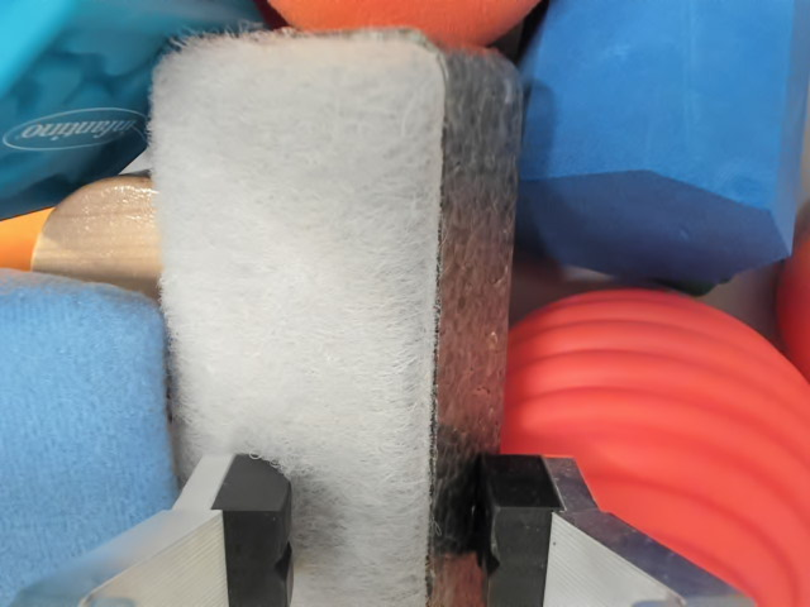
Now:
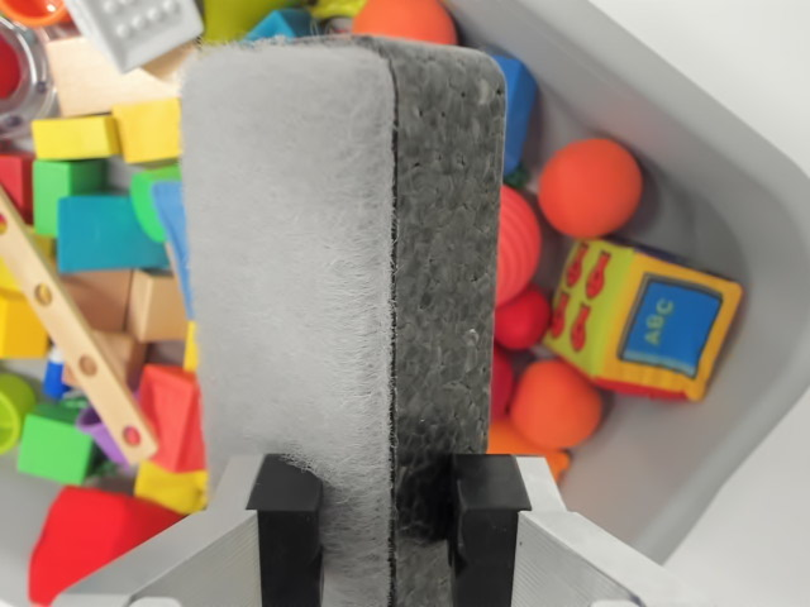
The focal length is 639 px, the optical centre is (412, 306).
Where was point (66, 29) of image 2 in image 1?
out of view
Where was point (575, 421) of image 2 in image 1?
out of view
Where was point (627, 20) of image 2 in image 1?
out of view
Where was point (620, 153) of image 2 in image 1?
out of view
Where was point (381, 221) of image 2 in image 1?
moved
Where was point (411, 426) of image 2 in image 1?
moved
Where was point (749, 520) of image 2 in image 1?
out of view
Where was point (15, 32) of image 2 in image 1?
out of view
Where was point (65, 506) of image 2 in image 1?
out of view
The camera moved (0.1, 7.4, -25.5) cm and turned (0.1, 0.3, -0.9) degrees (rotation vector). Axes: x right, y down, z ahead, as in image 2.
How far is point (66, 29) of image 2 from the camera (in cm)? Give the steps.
Match in image 1: out of view, so can't triangulate
Depth by eye ≈ 39.7 cm
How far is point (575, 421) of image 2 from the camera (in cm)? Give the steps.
Match in image 1: out of view, so can't triangulate
Depth by eye ≈ 41.7 cm
